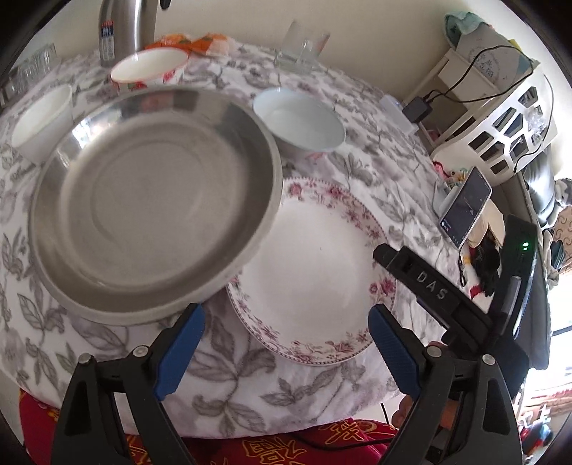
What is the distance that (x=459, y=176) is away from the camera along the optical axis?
413mm

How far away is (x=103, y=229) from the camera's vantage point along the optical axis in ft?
0.440

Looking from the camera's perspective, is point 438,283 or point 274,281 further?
point 274,281

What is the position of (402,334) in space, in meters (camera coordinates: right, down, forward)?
(0.050, 0.037, 0.078)

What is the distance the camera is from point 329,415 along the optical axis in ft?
0.560

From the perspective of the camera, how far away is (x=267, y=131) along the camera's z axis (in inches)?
7.02

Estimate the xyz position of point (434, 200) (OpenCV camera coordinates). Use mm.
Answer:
(292, -89, 351)

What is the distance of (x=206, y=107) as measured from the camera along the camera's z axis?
0.605 feet

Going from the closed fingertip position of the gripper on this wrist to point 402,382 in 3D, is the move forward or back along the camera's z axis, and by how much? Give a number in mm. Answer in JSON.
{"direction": "back", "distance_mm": 65}

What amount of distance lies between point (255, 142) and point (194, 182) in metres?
0.065

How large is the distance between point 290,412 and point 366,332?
108mm

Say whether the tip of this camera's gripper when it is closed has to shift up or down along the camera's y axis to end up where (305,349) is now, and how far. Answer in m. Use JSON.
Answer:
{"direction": "down", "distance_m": 0.055}

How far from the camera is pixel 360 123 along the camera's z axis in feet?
1.137

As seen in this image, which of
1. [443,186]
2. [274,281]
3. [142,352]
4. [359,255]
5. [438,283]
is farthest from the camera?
[443,186]

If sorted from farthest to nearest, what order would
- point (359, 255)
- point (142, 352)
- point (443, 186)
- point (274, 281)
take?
point (443, 186)
point (359, 255)
point (274, 281)
point (142, 352)

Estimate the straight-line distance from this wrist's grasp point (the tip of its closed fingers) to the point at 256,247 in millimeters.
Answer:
40

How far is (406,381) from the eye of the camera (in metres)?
0.063

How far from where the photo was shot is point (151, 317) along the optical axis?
0.103 meters

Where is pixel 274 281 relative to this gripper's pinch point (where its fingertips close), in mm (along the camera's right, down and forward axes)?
(-10, -2, 67)

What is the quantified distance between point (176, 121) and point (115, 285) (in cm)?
17.2

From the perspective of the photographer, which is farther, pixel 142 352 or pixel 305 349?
pixel 305 349

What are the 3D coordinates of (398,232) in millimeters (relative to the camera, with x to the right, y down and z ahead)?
(157, -19, 276)

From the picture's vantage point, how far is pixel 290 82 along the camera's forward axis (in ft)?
1.055

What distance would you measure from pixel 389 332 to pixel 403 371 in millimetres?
20

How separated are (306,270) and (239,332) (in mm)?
87

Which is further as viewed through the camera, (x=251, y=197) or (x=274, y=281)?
(x=274, y=281)

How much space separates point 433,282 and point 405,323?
15.9 cm
